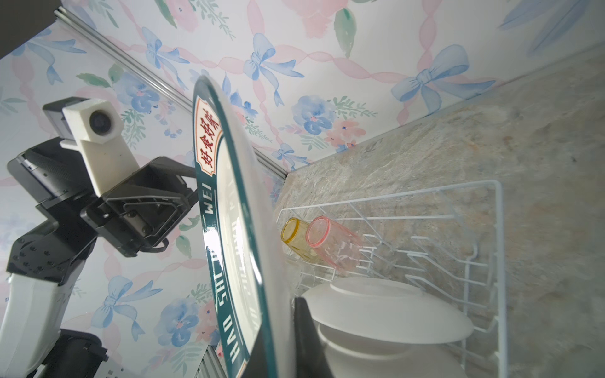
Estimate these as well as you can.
Input: What is the distance between the camera and the spot at (367, 266)? No need to be exact.
Output: Approximately 42 centimetres
Input: Along the optical axis, what's the offset from the spot at (366, 215) to the spot at (163, 362)? No need to be exact.
Output: Approximately 23 centimetres
Input: The spot at (135, 60) is how far from the camera? No need to be exact.
Output: Approximately 79 centimetres
